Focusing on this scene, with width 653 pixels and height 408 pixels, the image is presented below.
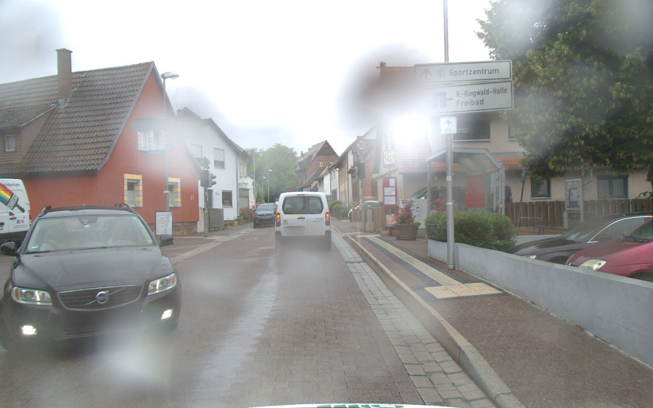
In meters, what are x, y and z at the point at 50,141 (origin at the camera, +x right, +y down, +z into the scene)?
(-12.78, -2.57, 24.93)

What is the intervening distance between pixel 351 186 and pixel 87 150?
40.2m

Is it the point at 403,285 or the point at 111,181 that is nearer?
the point at 403,285

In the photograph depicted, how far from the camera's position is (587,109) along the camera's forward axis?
14.1 metres

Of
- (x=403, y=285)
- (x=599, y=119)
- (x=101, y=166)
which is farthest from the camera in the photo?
(x=101, y=166)

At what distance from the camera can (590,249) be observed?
8490 millimetres

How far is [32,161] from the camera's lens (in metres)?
24.4

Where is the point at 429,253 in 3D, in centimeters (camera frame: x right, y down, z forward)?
(231, 118, 1298)

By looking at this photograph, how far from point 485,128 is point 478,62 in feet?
54.5

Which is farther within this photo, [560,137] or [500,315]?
[560,137]

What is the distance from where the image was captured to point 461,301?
23.3 feet

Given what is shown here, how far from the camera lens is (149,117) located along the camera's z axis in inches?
1027

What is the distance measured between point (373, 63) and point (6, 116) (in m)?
23.4

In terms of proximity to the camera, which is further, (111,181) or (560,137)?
(111,181)

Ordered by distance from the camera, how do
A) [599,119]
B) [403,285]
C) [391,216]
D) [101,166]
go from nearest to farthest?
[403,285] < [599,119] < [391,216] < [101,166]

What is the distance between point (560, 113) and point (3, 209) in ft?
59.2

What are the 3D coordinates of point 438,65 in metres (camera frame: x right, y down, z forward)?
(1.96, -2.36, 10.05)

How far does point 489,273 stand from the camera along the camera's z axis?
8.49 meters

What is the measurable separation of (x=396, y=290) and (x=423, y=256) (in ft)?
10.7

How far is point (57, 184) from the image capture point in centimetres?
2344

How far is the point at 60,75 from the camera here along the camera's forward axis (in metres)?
26.6

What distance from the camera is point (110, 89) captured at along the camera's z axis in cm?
2610

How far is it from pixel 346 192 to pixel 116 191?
45396mm
